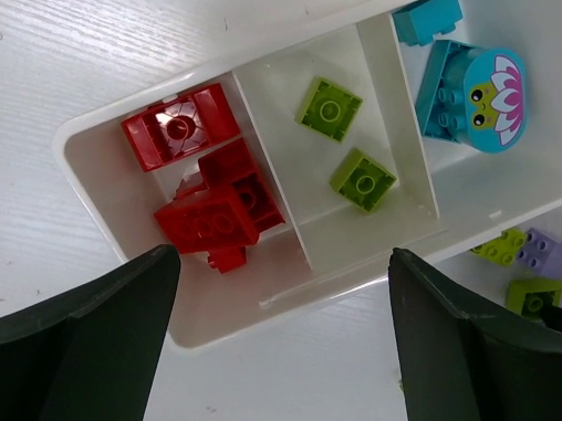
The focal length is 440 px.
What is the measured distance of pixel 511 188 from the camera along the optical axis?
0.893 ft

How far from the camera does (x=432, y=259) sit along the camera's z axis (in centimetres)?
24.5

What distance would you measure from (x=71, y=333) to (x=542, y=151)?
0.28 metres

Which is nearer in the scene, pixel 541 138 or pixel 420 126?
pixel 541 138

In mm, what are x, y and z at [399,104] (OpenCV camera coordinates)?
(72, -64, 258)

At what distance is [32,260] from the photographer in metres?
0.31

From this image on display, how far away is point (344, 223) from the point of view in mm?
305

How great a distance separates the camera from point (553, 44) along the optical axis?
0.23 m

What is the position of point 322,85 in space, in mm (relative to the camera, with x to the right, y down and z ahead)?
(26, -79, 272)

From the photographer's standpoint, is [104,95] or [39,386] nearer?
[39,386]

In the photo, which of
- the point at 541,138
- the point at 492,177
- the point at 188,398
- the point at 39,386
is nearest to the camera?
the point at 39,386

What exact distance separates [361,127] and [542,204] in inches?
4.90

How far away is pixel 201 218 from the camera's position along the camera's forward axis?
25.0 cm

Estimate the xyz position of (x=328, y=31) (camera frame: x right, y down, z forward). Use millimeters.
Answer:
(21, -81, 194)

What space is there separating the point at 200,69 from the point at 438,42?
173 mm

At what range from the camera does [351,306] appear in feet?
1.19

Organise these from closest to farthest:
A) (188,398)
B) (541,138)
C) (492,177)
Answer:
(541,138) < (492,177) < (188,398)

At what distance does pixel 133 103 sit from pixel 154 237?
0.09 m

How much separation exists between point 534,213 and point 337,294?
0.12 m

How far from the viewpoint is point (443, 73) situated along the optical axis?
0.914ft

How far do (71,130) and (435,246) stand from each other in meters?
0.20

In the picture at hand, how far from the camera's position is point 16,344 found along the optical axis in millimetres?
70
